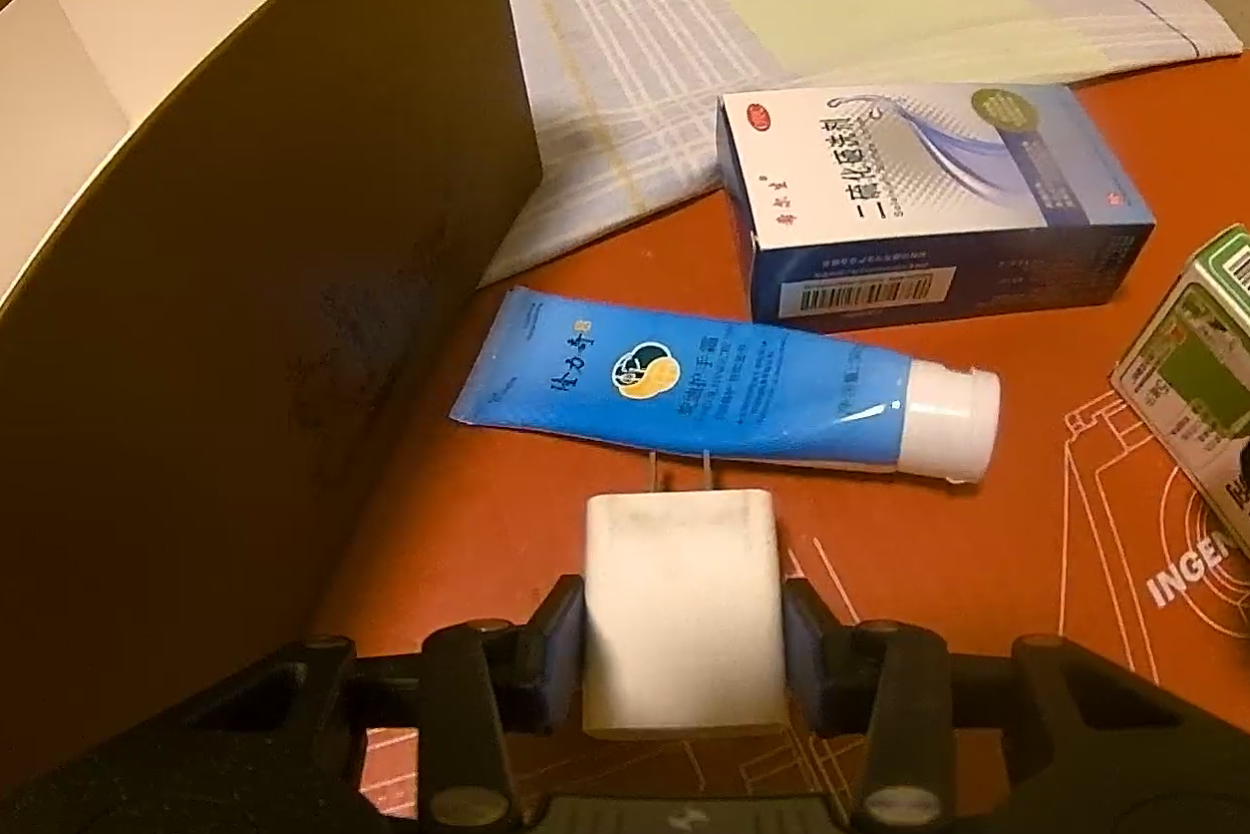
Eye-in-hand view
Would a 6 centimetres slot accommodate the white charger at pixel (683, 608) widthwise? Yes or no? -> yes
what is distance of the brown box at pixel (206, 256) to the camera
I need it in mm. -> 108
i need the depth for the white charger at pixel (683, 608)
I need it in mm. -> 140
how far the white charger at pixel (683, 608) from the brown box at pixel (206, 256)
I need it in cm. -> 11.0
